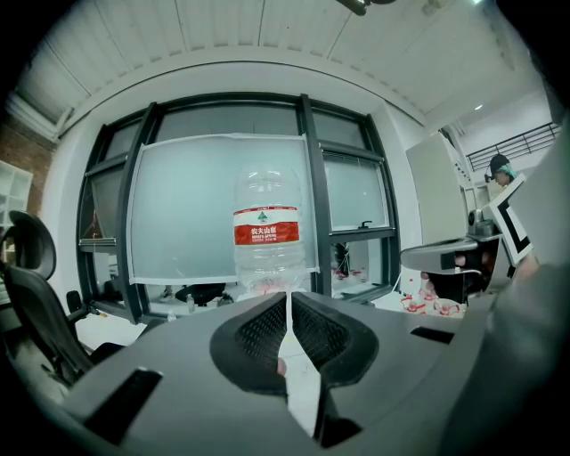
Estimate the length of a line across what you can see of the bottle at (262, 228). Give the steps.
Real span ≈ 19.6 cm
Opposite edges: (234, 231), (300, 226)
Span in pixels = √((300 - 234)² + (231 - 226)²) = 66 px
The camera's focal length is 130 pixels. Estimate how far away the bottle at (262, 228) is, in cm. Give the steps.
Depth = focal length · real span / span in pixels = 130 · 19.6 / 66 = 38.6 cm
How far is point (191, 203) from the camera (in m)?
0.89
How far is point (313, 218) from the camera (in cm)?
106.5
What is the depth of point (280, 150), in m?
1.07
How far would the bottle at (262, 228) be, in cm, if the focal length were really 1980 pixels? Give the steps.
Depth = focal length · real span / span in pixels = 1980 · 19.6 / 66 = 588.0 cm
